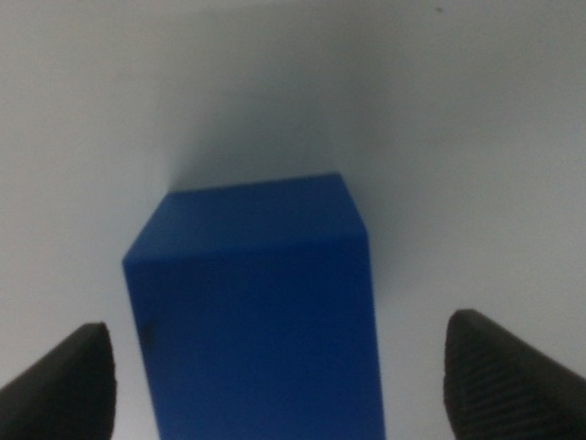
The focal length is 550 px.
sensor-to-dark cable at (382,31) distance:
Not visible
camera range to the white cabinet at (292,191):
White cabinet not found
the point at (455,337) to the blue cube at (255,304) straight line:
4.2 centimetres
